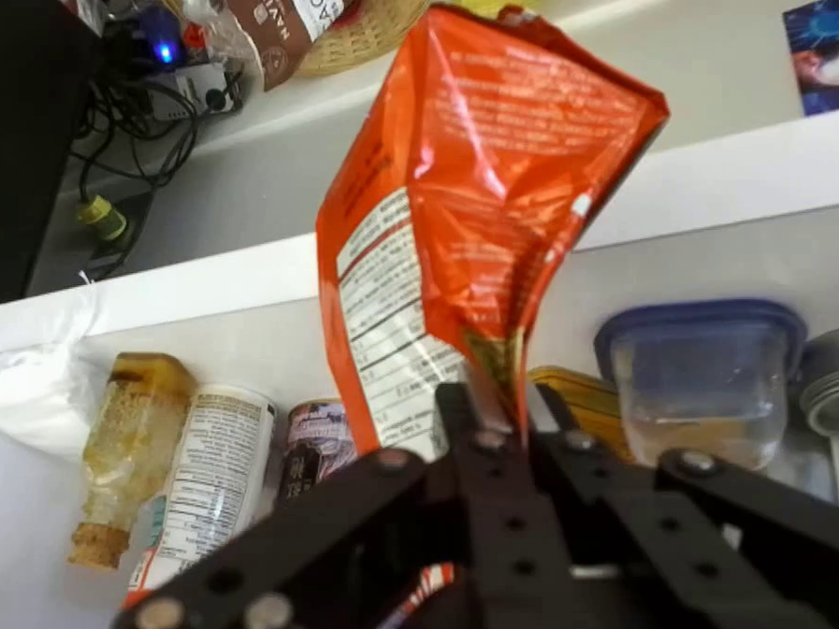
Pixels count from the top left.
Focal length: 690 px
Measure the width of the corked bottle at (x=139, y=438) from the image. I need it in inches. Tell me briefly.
It measures about 2 inches.

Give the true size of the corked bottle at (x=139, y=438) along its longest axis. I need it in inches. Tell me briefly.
5 inches or so.

